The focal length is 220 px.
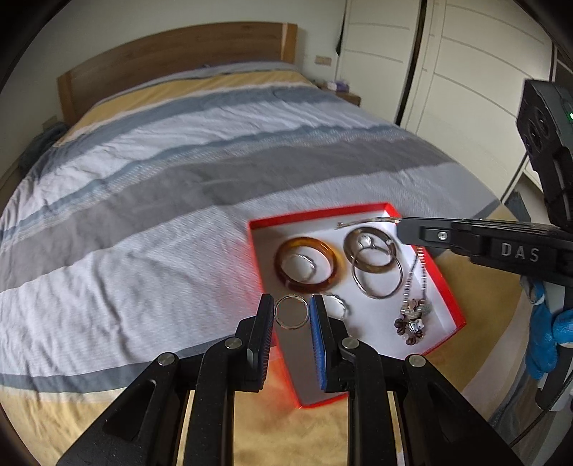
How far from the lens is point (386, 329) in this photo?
0.215m

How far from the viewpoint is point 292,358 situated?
0.189 meters

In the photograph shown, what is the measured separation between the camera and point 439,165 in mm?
498

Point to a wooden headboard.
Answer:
(171, 51)

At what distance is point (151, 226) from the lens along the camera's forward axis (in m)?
0.274

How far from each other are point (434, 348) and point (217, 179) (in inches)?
15.33

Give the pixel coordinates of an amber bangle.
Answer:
(332, 258)

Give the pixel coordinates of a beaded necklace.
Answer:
(411, 311)

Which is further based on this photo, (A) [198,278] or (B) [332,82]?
(B) [332,82]

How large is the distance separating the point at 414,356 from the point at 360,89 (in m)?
2.015

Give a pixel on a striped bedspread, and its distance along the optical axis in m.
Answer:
(161, 171), 0.363 m

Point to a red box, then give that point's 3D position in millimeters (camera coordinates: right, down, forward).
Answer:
(444, 284), at (183, 47, 214)

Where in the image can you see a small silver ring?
(290, 311)

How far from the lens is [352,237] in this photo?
0.958ft

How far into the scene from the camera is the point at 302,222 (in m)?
0.278

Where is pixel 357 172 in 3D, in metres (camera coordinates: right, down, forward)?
(0.129, -0.140, 0.401)

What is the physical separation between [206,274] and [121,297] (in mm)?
117

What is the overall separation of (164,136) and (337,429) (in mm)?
697

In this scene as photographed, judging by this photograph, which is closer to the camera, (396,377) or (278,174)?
(396,377)

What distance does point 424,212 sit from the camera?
1.130ft

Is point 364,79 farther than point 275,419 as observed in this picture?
Yes

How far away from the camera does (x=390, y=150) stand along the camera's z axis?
50.2 cm

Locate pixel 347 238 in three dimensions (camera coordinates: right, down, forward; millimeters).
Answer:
(76, -8, 287)
